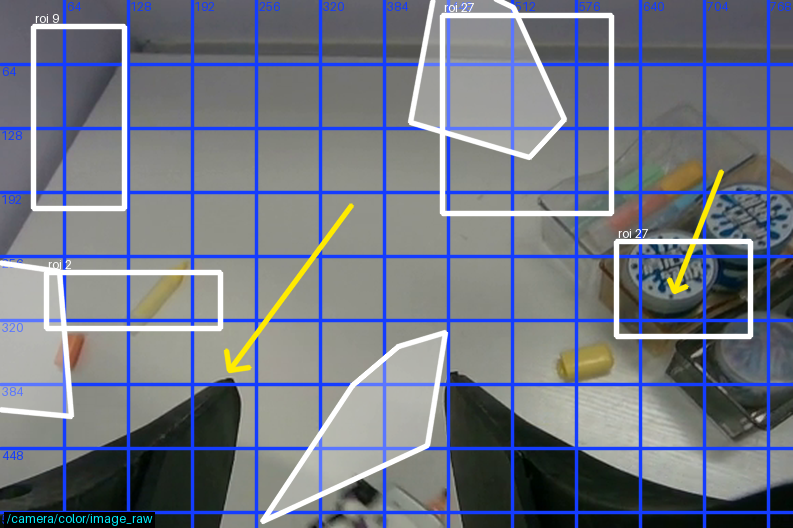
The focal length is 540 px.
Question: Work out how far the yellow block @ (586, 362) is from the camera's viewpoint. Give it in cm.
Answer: 44.9 cm

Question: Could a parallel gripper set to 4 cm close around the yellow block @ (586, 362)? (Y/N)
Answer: Y

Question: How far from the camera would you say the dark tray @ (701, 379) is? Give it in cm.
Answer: 39.3 cm

